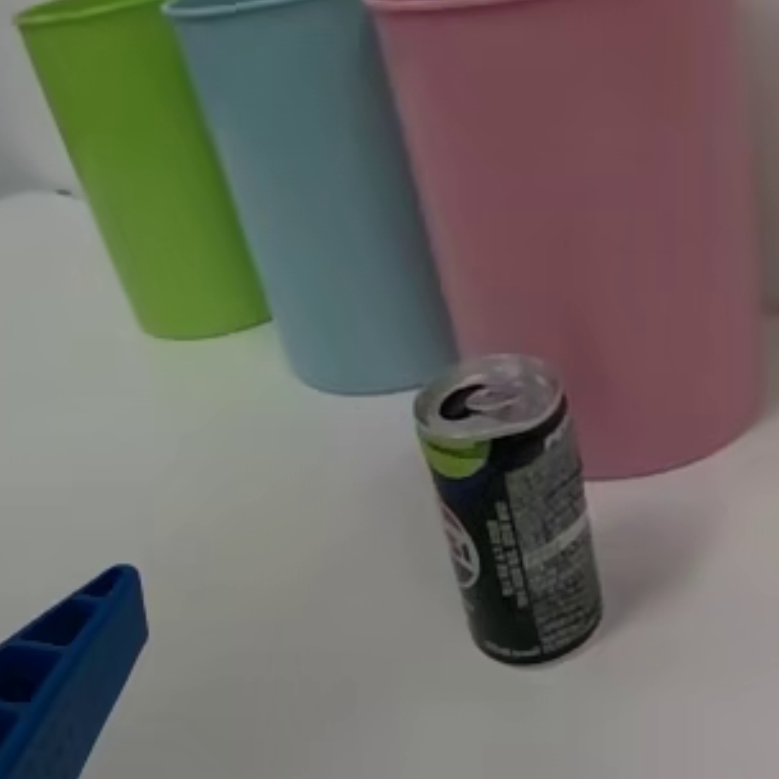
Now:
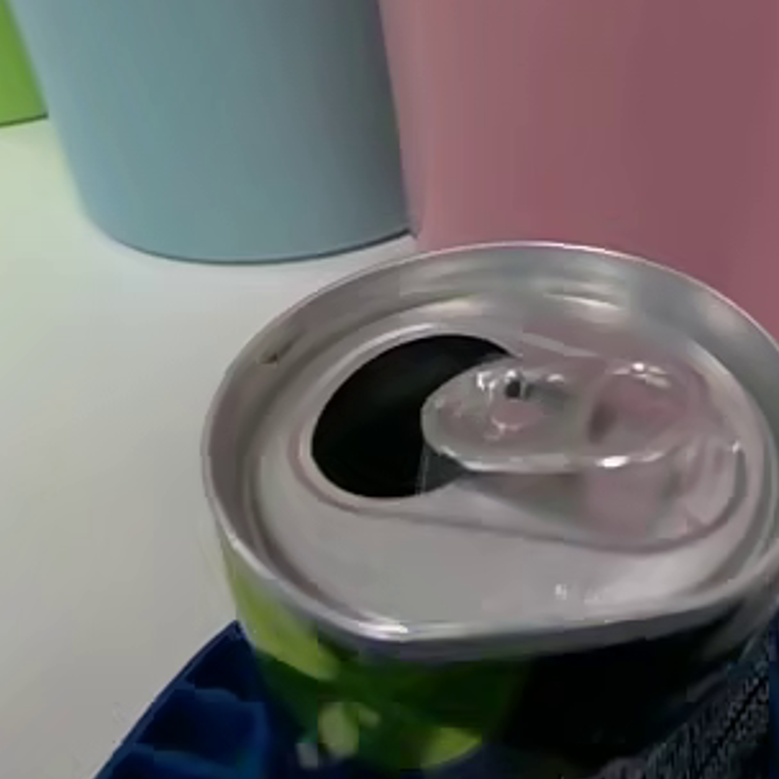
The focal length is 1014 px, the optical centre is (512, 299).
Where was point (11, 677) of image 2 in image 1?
[299, 561]
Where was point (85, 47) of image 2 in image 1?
[299, 286]
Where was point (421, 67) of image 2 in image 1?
[454, 289]
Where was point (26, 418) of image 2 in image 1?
[284, 469]
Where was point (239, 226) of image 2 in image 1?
[378, 370]
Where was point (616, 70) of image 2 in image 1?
[522, 287]
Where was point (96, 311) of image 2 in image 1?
[308, 419]
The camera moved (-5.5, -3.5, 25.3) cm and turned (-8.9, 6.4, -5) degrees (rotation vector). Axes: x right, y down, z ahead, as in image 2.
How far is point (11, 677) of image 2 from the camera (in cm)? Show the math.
Match in image 1: (299, 561)
Lens distortion: small
Without the rotation = (299, 561) rotated by (8.9, -6.4, 5) degrees = (169, 379)
Parallax in y = 379 - 677 = -298 px
Pixels from centre = 379 - 299 = 80 px
Depth = (focal length * move down - pixels from centre * move ahead) / parallax = (1014 * (-3.5) - 80 * 25.3) / (-298) = (-3549 - 2024) / (-298) = -5573 / (-298) = 18.7 cm
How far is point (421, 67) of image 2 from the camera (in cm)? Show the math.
Match in image 1: (454, 289)
Lens distortion: small
Without the rotation = (454, 289) rotated by (8.9, -6.4, 5) degrees = (346, 119)
Parallax in x = 346 - 421 = -75 px
Pixels from centre = 346 - 512 = -166 px
Depth = (focal length * move right - pixels from centre * move ahead) / parallax = (1014 * (-5.5) - (-166) * 25.3) / (-75) = (-5577 - (-4199.8)) / (-75) = -1377.2 / (-75) = 18.4 cm
